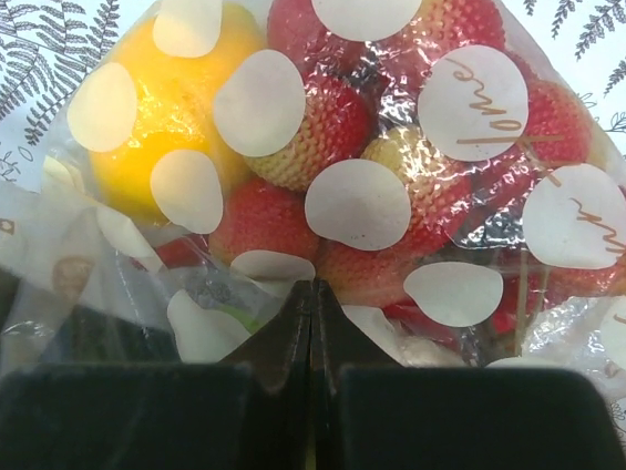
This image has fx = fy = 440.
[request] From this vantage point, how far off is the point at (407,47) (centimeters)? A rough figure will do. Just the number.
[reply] 12
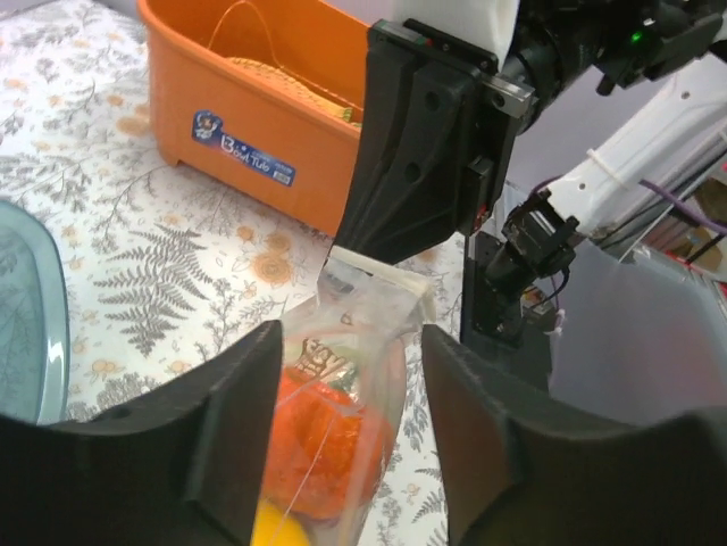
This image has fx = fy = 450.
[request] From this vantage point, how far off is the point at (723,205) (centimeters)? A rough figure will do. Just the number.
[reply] 138
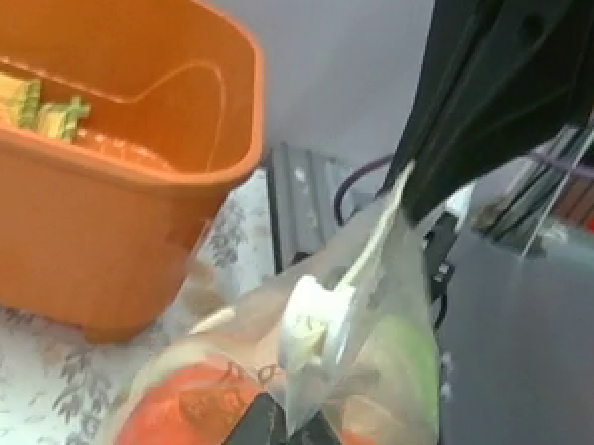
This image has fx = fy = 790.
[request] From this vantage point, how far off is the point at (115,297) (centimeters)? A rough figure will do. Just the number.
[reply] 52
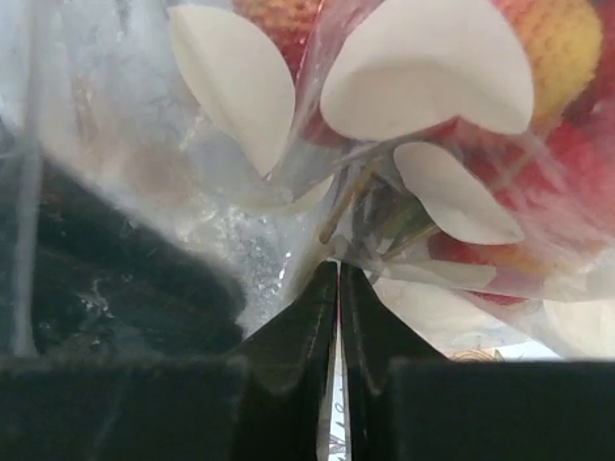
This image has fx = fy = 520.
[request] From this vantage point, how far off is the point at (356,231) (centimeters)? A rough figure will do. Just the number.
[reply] 15
